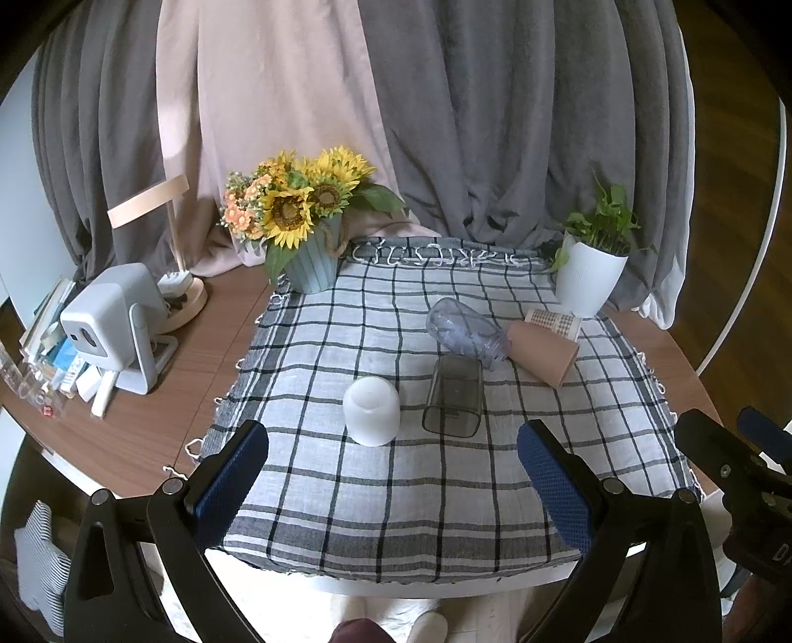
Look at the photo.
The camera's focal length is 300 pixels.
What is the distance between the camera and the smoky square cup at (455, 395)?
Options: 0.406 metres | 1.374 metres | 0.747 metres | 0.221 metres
0.406 metres
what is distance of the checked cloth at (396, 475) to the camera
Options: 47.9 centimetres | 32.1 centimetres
32.1 centimetres
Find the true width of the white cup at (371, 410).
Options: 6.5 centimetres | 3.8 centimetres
6.5 centimetres
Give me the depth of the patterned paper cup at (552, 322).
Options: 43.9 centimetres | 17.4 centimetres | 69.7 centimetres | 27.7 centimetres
43.9 centimetres
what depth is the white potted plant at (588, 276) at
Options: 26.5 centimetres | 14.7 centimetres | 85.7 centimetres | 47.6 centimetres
47.6 centimetres
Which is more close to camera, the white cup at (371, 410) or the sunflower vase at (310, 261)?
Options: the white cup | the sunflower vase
the white cup
